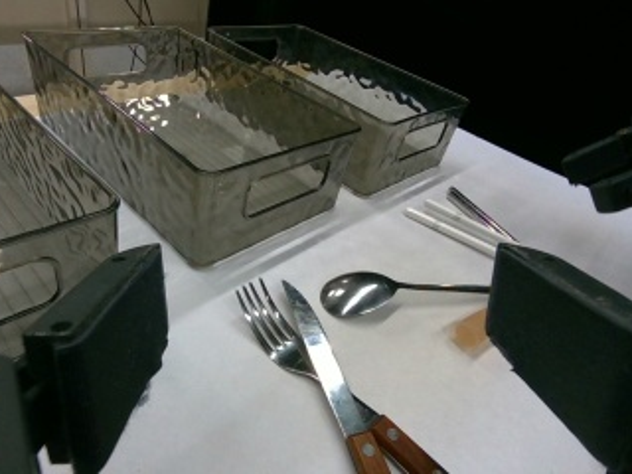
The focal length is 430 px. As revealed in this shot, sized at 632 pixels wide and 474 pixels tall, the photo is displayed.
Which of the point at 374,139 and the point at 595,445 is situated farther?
the point at 374,139

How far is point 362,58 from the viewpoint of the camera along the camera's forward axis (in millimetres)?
520

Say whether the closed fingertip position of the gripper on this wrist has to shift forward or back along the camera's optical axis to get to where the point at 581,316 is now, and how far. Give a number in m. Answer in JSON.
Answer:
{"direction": "back", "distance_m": 0.041}

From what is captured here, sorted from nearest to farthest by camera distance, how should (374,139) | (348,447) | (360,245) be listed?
(348,447) → (360,245) → (374,139)

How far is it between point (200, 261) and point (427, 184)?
26.9cm

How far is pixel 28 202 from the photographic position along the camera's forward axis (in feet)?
0.960

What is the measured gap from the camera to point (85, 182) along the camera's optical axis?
0.724 ft

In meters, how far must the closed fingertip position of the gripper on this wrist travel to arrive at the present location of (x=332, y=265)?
0.207

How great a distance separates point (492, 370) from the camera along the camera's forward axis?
0.275 meters

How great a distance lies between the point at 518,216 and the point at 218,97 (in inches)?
13.05

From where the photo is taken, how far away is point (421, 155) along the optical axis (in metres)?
0.441

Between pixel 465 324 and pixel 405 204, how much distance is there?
160mm

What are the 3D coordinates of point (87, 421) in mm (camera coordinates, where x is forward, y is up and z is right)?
(63, -28, -35)

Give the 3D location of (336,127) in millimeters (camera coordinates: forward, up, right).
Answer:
(351, 89, 17)

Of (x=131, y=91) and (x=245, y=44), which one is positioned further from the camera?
(x=245, y=44)

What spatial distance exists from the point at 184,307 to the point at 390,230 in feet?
0.623

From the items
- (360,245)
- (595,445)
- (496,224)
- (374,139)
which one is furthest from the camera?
(496,224)

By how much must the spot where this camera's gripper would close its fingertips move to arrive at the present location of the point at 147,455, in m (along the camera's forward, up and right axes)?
(0.075, -0.091, -0.080)

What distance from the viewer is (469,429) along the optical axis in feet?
0.778

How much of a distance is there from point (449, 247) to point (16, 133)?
33.9 centimetres

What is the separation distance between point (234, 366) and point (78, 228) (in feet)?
0.356

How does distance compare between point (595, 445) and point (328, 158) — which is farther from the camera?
point (328, 158)

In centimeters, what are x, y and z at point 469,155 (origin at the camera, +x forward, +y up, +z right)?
(54.0, 10.2, 18.9)

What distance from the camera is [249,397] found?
8.73 inches

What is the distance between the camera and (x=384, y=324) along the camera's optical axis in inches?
11.18

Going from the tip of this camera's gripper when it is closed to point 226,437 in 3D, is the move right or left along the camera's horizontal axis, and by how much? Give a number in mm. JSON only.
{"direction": "left", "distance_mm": 47}

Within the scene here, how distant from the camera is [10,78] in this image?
423mm
